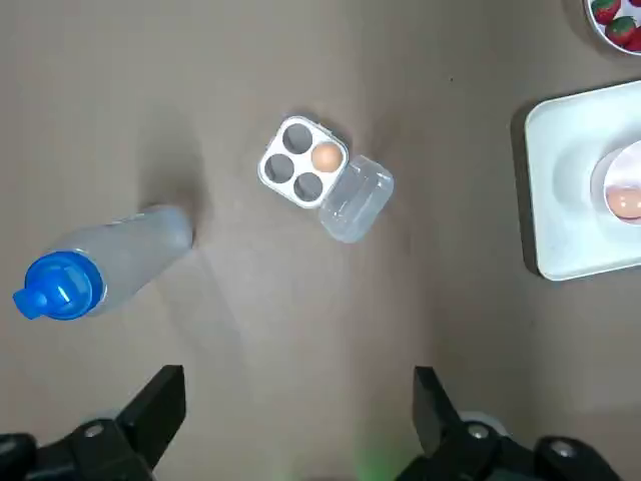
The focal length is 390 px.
The brown egg at (326,154) — how much sideways and how much up or down to line up in millimeters? right: 7, up: 124
The blue-capped bottle — how much sideways and how much up or down to line up in millimeters? left: 202, up: 7
The small egg carton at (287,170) — how much sideways and how much up or down to line up in millimeters? left: 47, up: 106
Along the approach direction, how far must the gripper still advance to reach the brown egg at (326,154) in millimeters? 368
How far to go forward till I'm level with the small egg carton in millimeters? 406
